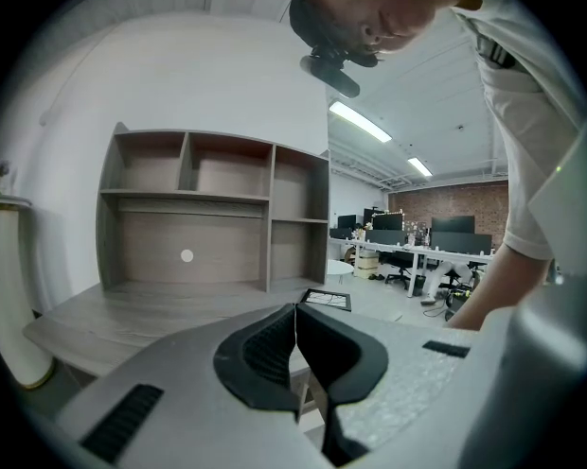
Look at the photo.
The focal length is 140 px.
Prompt: Give the depth of the spot at x=387, y=233 relative to the camera.
Response: Approx. 7.4 feet

Prompt: Give the depth of the spot at x=329, y=268 relative to the camera.
Response: Approx. 3.8 feet

Prompt: Give the depth of the spot at x=374, y=253 relative to the camera.
Response: Approx. 9.4 feet

Prompt: Give the depth of the spot at x=358, y=196 relative to the camera.
Response: Approx. 15.2 feet

Prompt: Give the depth of the spot at x=403, y=164 relative to the camera.
Response: Approx. 10.5 feet

Prompt: Give the depth of the spot at x=405, y=203 relative to the camera.
Response: Approx. 14.8 feet

